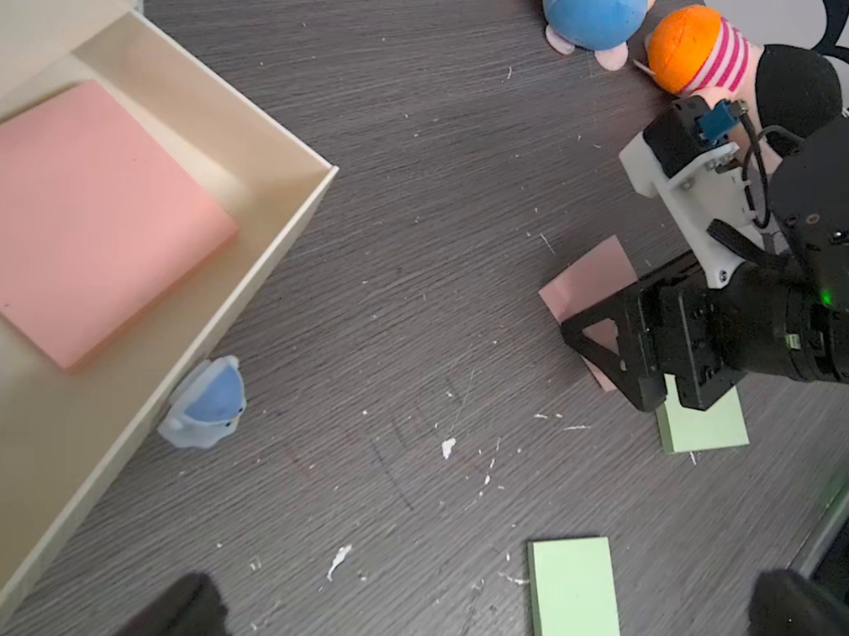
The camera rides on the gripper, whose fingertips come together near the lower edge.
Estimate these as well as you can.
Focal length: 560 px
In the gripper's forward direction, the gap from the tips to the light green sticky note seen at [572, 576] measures 149 mm.
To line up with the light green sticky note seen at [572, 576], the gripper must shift right.
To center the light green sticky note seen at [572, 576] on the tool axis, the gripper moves 53 mm right and 188 mm down.
